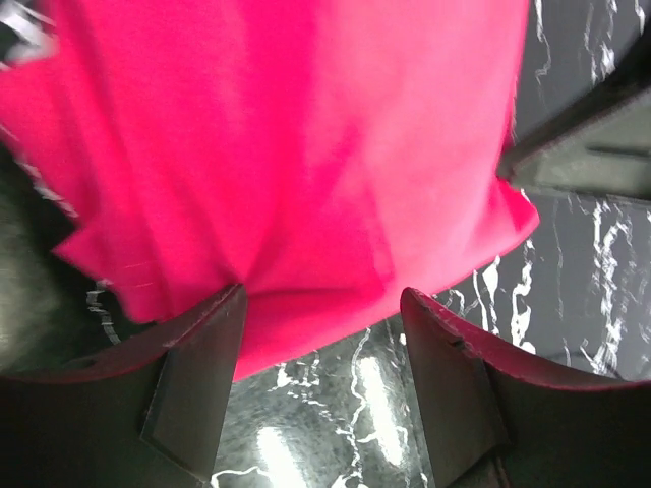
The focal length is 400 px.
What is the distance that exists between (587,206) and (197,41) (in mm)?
317

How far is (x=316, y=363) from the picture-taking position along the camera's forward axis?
0.19 metres

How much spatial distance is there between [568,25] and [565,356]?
26.1 cm

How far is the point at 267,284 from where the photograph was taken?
0.15m

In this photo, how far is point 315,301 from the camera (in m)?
0.15

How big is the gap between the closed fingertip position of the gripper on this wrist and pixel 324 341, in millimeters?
21

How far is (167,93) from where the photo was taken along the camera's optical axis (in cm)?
11.9

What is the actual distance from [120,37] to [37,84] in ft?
0.09

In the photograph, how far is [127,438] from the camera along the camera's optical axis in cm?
6.6

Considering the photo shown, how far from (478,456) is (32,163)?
0.459ft

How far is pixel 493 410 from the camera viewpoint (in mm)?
70

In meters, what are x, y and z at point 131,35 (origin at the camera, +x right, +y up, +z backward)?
(-0.057, 0.062, -0.113)

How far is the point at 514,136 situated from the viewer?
245 millimetres

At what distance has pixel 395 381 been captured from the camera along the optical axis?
22.5 centimetres

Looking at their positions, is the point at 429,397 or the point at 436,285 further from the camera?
the point at 436,285

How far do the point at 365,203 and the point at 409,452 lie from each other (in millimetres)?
176

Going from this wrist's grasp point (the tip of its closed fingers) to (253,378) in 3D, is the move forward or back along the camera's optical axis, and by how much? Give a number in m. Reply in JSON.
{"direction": "forward", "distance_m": 0.024}

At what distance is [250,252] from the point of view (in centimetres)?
14.4

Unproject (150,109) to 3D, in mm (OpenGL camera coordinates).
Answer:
(-53, 42, -118)

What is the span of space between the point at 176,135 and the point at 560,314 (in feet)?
1.07

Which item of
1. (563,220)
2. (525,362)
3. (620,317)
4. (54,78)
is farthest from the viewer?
(620,317)

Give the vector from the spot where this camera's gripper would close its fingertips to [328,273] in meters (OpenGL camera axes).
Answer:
(0.002, 0.009, -0.005)

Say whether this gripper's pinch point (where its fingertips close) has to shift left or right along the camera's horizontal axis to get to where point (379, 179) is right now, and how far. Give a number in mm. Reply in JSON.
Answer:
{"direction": "right", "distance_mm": 22}

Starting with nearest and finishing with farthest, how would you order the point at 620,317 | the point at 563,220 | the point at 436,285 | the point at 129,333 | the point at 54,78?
the point at 54,78 < the point at 129,333 < the point at 436,285 < the point at 563,220 < the point at 620,317

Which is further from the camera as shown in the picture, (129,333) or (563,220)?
(563,220)

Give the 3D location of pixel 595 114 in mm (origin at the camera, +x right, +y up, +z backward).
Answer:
(129, 64, -189)

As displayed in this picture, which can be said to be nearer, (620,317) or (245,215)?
(245,215)
